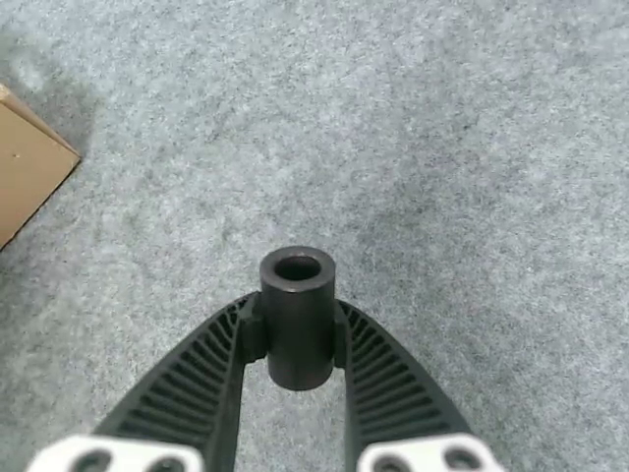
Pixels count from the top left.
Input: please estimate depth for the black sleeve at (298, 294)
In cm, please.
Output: Around 11.1 cm
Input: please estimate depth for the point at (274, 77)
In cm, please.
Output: Around 28.9 cm
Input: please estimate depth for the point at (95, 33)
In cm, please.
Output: Around 34.4 cm
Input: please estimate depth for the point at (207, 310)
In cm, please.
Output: Around 24.2 cm
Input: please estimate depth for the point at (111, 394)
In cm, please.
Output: Around 23.7 cm
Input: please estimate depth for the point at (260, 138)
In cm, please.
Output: Around 27.4 cm
